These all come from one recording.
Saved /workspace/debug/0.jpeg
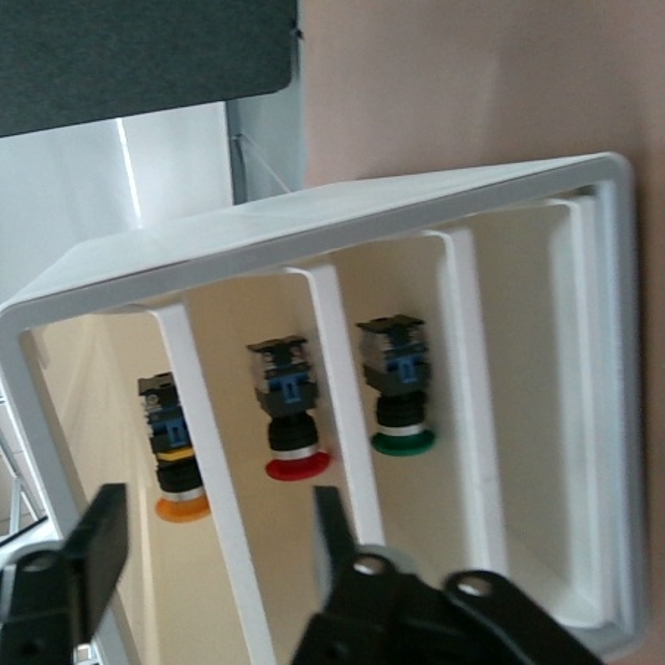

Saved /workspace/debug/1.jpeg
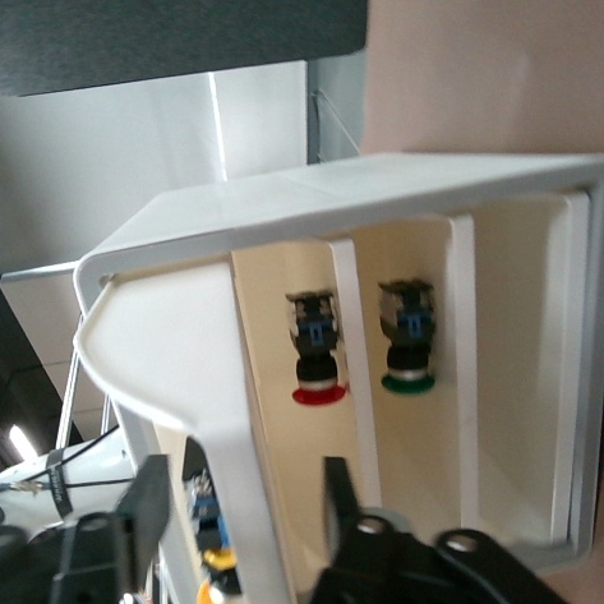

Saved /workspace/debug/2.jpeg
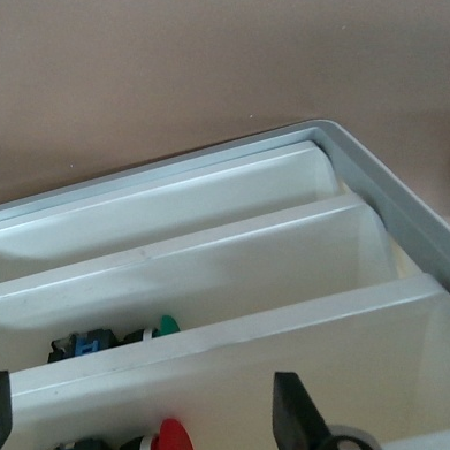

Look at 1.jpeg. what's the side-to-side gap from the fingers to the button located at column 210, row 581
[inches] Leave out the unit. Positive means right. -0.8
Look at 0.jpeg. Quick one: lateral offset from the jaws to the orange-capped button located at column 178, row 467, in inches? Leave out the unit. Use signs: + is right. -1.2
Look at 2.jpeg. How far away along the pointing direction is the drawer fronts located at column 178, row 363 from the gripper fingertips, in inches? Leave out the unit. 0.9
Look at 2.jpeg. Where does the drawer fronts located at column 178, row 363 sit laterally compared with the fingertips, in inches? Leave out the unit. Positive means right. +0.5
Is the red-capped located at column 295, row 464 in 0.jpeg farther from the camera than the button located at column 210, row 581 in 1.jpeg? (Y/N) Y
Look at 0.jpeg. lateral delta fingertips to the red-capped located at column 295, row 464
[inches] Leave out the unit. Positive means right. +1.4
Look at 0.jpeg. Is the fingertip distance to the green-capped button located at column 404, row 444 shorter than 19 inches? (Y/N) Y
